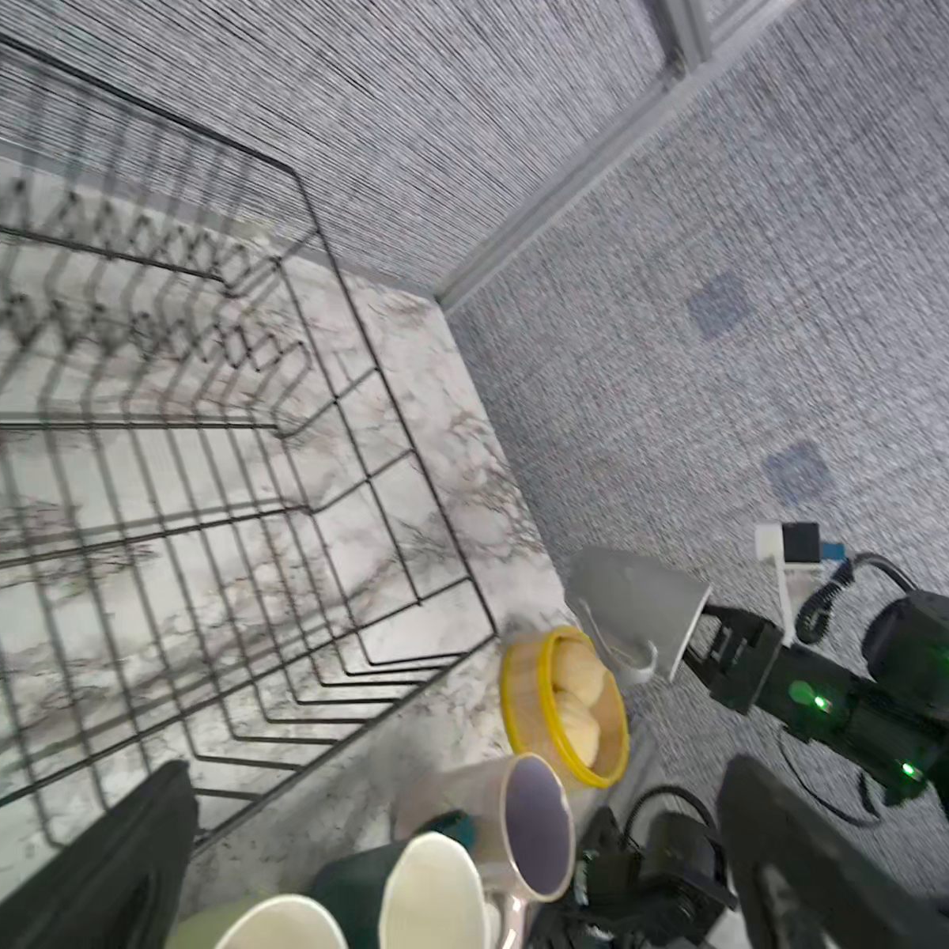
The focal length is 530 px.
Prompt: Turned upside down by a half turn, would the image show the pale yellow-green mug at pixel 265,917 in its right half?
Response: yes

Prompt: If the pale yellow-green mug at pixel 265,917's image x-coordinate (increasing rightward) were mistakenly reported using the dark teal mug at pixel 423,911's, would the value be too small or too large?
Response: too large

